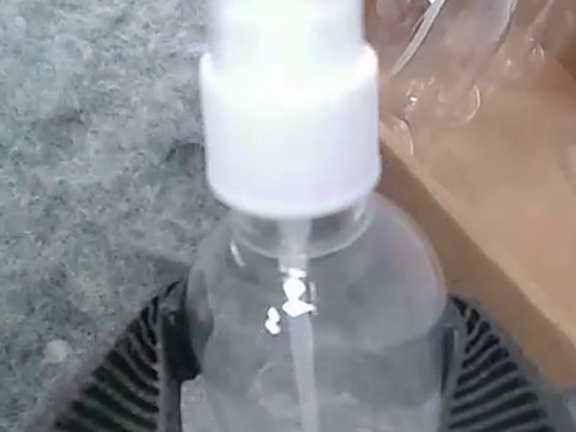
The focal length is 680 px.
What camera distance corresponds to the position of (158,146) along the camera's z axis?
0.260 metres

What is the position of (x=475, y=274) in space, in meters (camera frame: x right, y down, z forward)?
(0.065, 0.020, 0.234)

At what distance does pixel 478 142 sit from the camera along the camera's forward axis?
321 mm

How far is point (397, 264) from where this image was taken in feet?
0.367

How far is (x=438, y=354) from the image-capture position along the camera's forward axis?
11.5 cm

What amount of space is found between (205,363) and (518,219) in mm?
221

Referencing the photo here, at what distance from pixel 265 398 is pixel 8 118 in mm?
183

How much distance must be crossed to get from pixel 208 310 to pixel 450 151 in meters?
0.223

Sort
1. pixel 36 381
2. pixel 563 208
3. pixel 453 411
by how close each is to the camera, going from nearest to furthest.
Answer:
pixel 453 411 < pixel 36 381 < pixel 563 208

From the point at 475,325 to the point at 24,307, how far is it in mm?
162

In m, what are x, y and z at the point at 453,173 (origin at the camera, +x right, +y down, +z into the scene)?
(0.076, -0.019, 0.308)

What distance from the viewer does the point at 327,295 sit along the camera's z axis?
4.17 inches

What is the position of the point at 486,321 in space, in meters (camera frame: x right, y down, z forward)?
(0.034, 0.018, 0.115)

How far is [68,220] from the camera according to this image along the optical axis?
0.795 feet

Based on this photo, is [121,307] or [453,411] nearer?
[453,411]

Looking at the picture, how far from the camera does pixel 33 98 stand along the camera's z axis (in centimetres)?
25.9

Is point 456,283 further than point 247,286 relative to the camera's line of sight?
Yes

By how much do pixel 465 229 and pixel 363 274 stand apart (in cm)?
13.1

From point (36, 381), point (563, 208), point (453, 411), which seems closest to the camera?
point (453, 411)

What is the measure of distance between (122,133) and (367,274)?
0.572 ft

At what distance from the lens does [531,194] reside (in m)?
0.313

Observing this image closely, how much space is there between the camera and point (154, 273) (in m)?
0.239

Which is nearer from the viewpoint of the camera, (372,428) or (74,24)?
(372,428)
